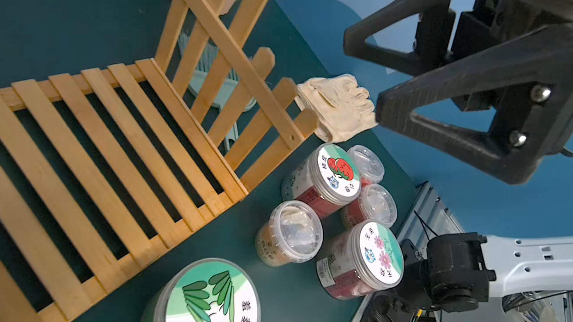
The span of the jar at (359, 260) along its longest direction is 0.12 meters.
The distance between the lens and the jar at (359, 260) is 0.36 meters.
